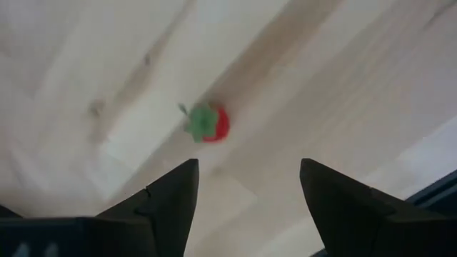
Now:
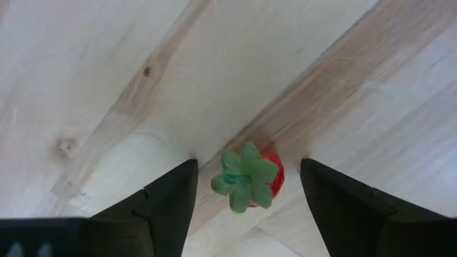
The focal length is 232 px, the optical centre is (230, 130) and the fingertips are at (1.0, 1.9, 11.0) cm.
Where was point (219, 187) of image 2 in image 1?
[187, 129]
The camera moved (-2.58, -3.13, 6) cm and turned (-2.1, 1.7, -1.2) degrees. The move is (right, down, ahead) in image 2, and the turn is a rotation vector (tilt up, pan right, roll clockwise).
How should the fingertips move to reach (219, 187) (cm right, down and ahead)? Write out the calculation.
In image 1: (187, 129)
Lens distortion: small
Corrected for the turn = (187, 129) rotated by (2.1, -1.7, 1.2) degrees = (180, 119)
Disparity in y = 119 − 187 = -68 px
Pixels from centre = 119 − 130 = -11 px
Depth = (focal length × move down − pixels from centre × move ahead) ÷ disparity = (232 × (-3.13) − (-11) × 6) ÷ (-68) = (-726.16 − (-66)) ÷ (-68) = -660.16 ÷ (-68) = 9.7 cm
Right of the camera = (x − centre x) × depth ÷ focal length = (219 − 230) × 9.7 ÷ 232 = -0.5 cm
Down from the camera = (y − centre y) × depth ÷ focal length = (187 − 130) × 9.7 ÷ 232 = 2.4 cm
Offset = (right, down, depth) − fingertips = (-0.5, 2.4, 9.7) − (1.0, 1.9, 11.0) = (-1.5, 0.5, -1.3) cm
Between the fingers? yes
